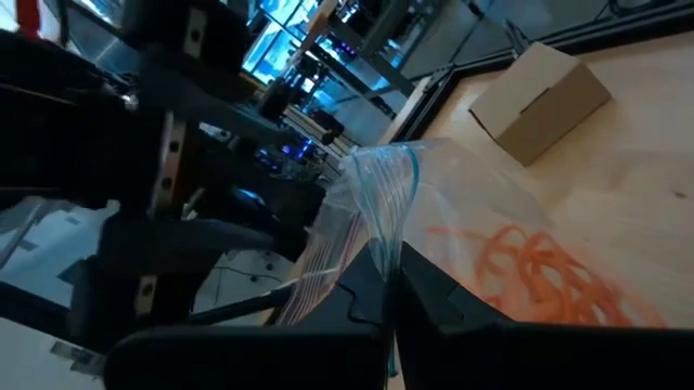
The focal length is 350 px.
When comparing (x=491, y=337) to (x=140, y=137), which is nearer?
(x=491, y=337)

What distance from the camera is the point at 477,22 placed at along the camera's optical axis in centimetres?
281.8

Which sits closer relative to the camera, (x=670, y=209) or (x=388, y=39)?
(x=670, y=209)

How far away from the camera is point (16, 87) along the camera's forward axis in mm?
146

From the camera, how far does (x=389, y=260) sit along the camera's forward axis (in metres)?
0.088

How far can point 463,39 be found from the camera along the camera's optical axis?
9.337 feet

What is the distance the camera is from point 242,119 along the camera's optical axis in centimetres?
16.9

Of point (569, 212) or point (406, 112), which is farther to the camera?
point (406, 112)

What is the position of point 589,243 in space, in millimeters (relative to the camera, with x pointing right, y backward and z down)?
(189, -276, 37)

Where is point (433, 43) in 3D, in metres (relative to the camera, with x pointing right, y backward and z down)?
(0.748, -3.147, -1.373)

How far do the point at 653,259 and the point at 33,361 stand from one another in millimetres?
5854

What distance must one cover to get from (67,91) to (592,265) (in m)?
0.348

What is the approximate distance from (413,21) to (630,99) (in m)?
2.495

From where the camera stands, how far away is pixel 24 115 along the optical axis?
0.491 ft

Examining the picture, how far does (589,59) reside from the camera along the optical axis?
395mm

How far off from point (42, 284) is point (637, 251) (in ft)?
19.565

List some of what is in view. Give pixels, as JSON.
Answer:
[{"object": "zip strip", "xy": [373, 234]}]

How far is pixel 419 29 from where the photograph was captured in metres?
2.511
